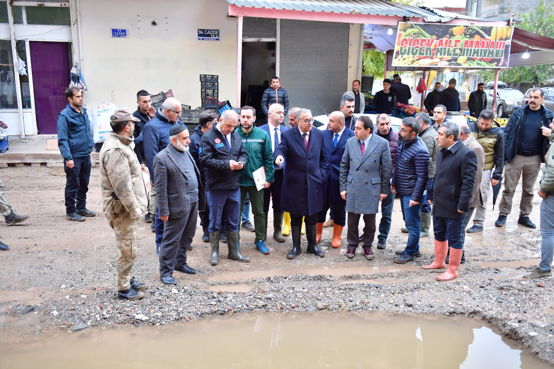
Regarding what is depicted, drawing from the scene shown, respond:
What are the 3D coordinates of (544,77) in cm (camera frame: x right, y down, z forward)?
(1761, -705, 2853)

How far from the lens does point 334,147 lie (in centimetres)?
609

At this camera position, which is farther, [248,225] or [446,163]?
[248,225]

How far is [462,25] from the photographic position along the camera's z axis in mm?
10789

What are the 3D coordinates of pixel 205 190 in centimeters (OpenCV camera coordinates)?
(-96, 9, 580)

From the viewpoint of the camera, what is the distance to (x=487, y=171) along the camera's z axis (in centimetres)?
675

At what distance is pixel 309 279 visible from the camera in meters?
5.11

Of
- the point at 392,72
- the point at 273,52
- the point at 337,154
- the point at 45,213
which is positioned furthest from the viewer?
the point at 392,72

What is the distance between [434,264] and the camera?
5465 millimetres

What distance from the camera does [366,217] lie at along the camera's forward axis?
5820 mm

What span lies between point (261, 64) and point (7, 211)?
10.4m

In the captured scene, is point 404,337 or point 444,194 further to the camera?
point 444,194

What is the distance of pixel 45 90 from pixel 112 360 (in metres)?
9.64

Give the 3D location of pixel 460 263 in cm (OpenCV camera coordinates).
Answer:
(241, 104, 567)

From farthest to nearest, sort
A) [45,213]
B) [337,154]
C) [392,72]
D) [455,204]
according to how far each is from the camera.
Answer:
[392,72] > [45,213] > [337,154] > [455,204]

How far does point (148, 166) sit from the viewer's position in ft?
19.6

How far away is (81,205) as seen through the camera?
7.16 metres

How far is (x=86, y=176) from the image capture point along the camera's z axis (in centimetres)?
704

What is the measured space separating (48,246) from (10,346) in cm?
224

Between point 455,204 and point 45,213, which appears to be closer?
point 455,204

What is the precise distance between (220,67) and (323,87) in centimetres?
330

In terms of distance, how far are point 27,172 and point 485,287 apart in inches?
367

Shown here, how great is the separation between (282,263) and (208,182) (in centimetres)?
142
